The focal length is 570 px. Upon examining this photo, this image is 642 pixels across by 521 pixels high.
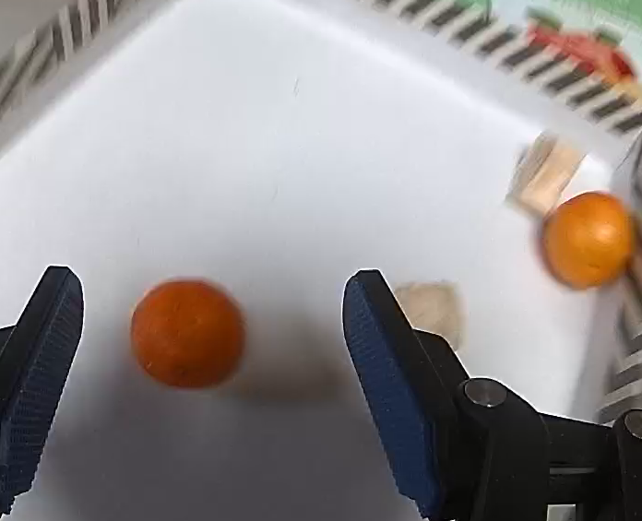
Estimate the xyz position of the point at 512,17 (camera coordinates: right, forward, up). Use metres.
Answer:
(0.114, 0.289, 0.130)

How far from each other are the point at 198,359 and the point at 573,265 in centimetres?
13.2

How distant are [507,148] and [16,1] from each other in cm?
155.4

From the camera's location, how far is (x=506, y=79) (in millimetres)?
232

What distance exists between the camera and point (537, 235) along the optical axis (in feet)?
0.695

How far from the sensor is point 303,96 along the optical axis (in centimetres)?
22.1

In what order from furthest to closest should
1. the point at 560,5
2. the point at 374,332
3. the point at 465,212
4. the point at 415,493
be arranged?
the point at 560,5 > the point at 465,212 > the point at 374,332 > the point at 415,493

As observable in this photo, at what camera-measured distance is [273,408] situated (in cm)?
16.3

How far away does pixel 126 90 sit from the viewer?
0.203m

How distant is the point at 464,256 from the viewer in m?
0.201

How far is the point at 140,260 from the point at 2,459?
0.112 metres

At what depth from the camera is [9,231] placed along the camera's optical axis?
166 millimetres

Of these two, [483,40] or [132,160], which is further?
[483,40]

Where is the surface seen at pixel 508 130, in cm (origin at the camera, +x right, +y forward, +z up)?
(8.4, 23.6, 5.3)

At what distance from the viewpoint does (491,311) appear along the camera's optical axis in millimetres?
192

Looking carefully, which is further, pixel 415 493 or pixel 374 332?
pixel 374 332

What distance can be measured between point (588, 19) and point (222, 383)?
0.980 ft

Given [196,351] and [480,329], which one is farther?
[480,329]

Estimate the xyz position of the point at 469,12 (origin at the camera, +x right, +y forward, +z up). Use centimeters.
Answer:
(6.7, 22.0, 10.1)

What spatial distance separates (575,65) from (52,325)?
222 millimetres

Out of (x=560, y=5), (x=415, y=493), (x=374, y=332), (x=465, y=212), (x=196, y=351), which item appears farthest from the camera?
(x=560, y=5)

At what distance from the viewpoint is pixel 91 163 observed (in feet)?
0.607
